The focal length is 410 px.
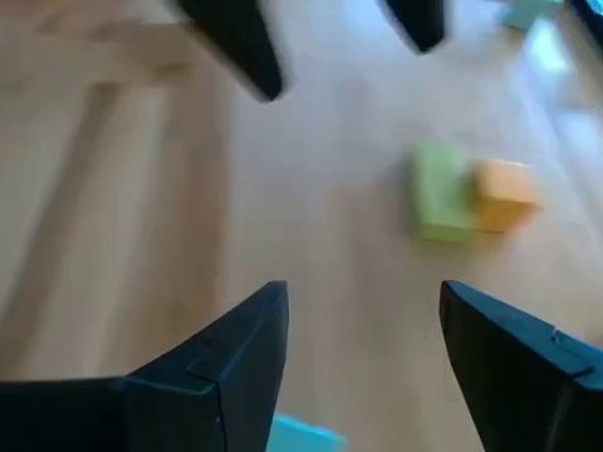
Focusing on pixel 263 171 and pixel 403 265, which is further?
pixel 263 171

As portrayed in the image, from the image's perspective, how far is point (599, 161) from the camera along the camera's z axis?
26.8 centimetres

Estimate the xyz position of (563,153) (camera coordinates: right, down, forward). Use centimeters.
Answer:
(18.0, -5.0, 26.7)

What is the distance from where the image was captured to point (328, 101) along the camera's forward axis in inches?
10.34

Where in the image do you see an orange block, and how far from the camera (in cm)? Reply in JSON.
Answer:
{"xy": [503, 195], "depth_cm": 20.0}

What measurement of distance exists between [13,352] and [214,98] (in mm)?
163

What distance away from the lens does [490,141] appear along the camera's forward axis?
10.38 inches

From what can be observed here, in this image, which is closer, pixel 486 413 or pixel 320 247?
pixel 486 413

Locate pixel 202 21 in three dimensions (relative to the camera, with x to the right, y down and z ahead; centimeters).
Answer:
(-2.2, -4.6, 9.4)

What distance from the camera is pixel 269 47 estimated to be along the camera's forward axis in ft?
0.30

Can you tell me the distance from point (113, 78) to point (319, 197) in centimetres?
14.3

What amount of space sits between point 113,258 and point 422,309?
0.14m

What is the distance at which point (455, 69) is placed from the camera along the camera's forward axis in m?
0.30

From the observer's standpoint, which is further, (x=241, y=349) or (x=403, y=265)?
(x=403, y=265)

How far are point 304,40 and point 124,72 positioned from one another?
0.12 metres

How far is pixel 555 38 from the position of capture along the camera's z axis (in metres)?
0.35

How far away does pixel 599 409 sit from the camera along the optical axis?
0.161 ft

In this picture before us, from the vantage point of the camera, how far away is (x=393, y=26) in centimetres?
32.0
